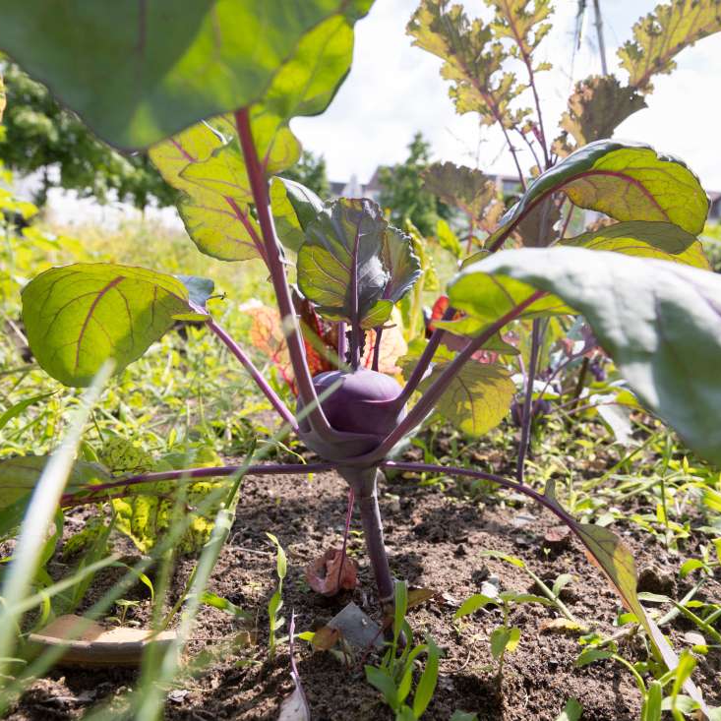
Q: What width must the gripper clear to close on the seedling at [505, 630]?
a) 1.5 cm
b) 4.1 cm
c) 0.9 cm
d) 2.5 cm
A: b
